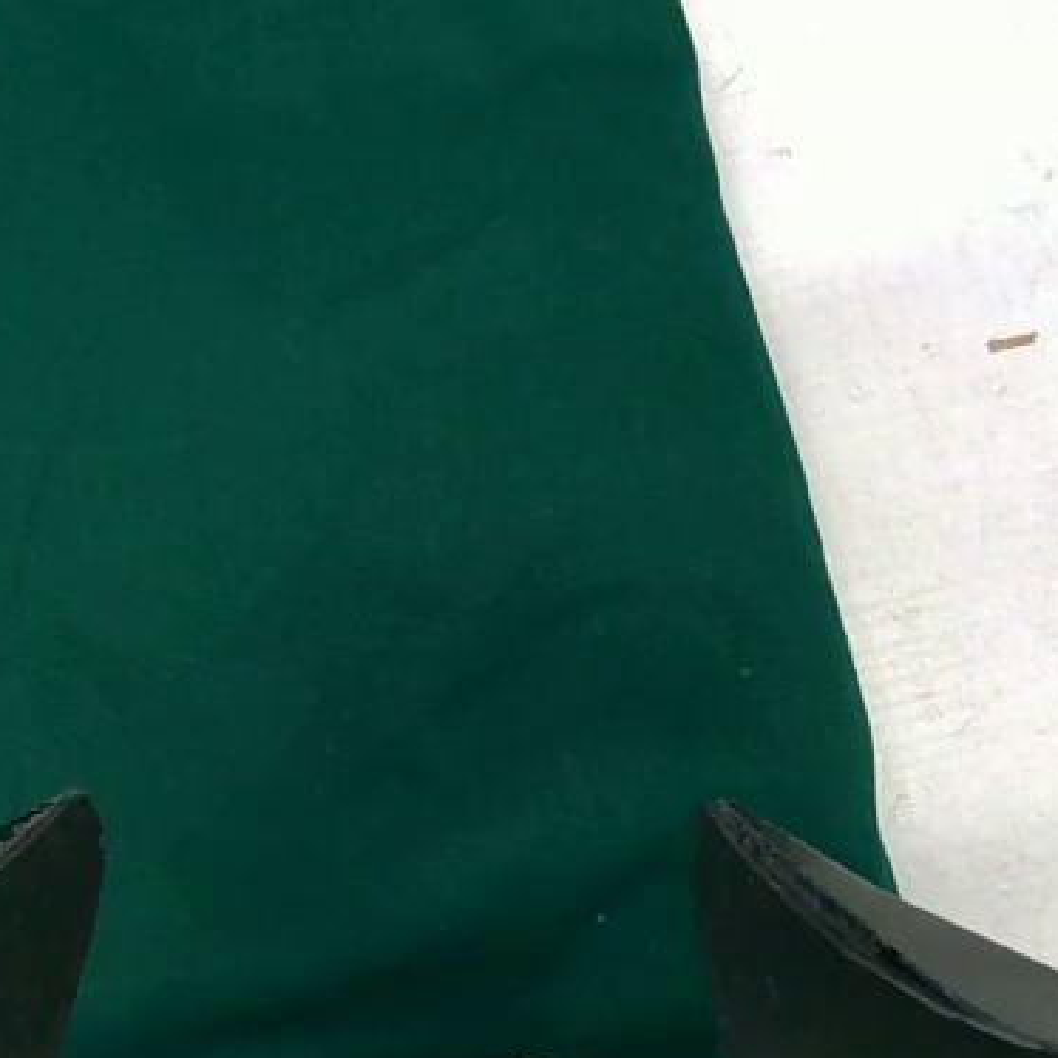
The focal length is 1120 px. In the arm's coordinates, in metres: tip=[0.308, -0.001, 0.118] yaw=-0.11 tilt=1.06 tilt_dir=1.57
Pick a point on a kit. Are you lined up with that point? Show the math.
Kit: at (327, 511)
Where the gripper would land if it went straight down: (473, 840)
Offset right in the image ≈ -0.030 m
Offset up in the image ≈ 0.066 m
Image right, in the arm's axes = (cos(yaw), sin(yaw)) = (cos(-0.11), sin(-0.11)) = (0.994, -0.110)
Image up, in the arm's axes = (-sin(yaw), cos(yaw)) = (0.110, 0.994)
Move = offset right × image right + offset up × image up = -0.030 × (0.994, -0.110) + 0.066 × (0.110, 0.994) = (-0.023, 0.069) m
Goal = tip + move = (0.308, -0.001) + (-0.023, 0.069) = (0.285, 0.068) m
Length of the move = √((-0.023)² + 0.069²) = 0.073 m
Lined up (within 0.02 m)? 0.073 ≥ 0.02, so no
